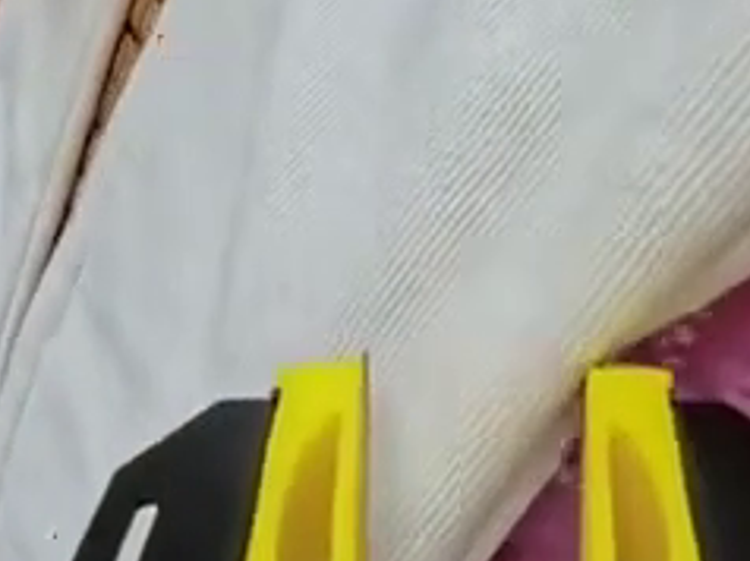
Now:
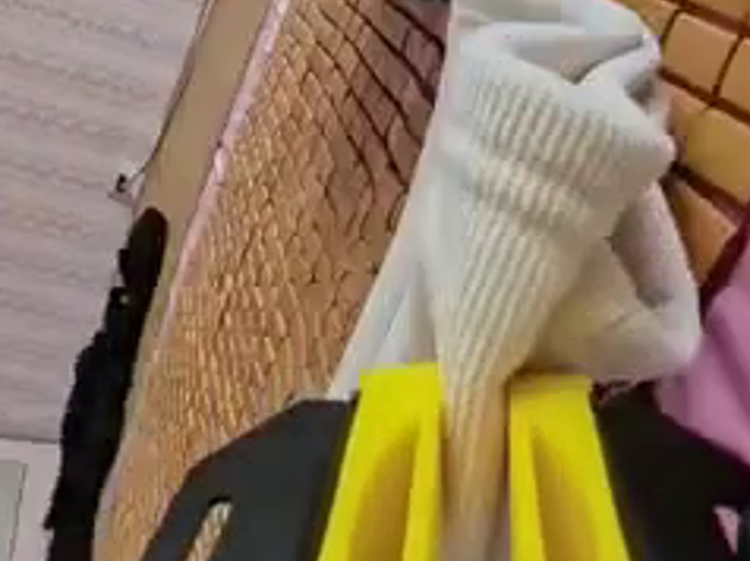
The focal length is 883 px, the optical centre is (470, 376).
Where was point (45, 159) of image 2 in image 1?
out of view
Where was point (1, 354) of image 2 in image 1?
out of view
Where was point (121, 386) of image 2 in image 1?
out of view
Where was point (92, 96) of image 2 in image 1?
out of view
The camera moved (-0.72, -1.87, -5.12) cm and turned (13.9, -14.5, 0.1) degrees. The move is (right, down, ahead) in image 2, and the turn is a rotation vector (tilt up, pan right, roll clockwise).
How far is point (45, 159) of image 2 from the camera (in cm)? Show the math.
Same point in image 1: out of view, so can't triangulate
Depth by eye ≈ 225.3 cm
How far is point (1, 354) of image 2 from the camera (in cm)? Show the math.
Same point in image 1: out of view, so can't triangulate
Depth by eye ≈ 251.6 cm
